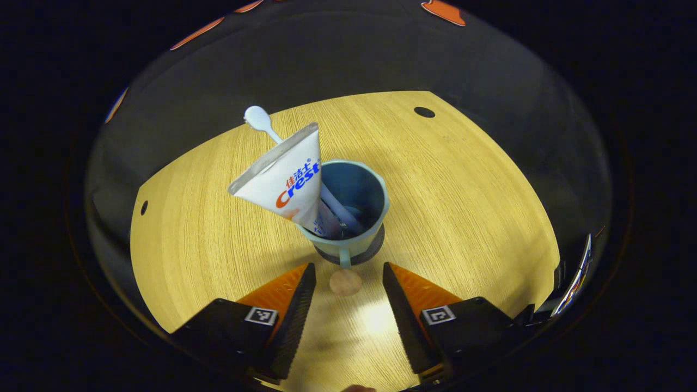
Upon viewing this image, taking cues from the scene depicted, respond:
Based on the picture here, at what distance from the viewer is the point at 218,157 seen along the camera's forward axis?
301 mm

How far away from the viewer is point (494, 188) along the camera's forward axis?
24.6 centimetres

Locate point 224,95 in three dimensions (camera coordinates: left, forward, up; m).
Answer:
(0.274, 0.238, 0.264)

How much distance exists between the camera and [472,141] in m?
0.304

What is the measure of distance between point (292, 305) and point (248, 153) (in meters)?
0.327

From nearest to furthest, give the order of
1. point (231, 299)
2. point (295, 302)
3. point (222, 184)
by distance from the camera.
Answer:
point (295, 302) < point (231, 299) < point (222, 184)

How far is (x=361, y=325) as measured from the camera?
164 millimetres

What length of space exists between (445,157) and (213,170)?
469mm

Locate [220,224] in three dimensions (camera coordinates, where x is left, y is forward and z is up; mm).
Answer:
(215, 231, -46)

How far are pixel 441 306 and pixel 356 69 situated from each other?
0.482 m

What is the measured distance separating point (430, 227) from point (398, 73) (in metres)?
0.434

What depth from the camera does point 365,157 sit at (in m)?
0.281

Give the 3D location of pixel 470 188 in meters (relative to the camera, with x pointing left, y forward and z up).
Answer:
(-0.210, 0.247, 0.023)

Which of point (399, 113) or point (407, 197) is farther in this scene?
point (399, 113)

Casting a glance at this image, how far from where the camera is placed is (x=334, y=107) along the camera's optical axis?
0.352 metres

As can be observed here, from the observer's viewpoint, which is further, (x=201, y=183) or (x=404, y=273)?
(x=201, y=183)

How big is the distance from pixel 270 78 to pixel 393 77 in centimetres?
30.8

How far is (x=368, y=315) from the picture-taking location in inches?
6.70

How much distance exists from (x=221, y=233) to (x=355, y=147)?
284 mm

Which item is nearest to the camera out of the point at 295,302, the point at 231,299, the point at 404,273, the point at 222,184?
the point at 295,302

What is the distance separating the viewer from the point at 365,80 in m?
0.342

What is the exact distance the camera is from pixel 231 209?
0.242 meters
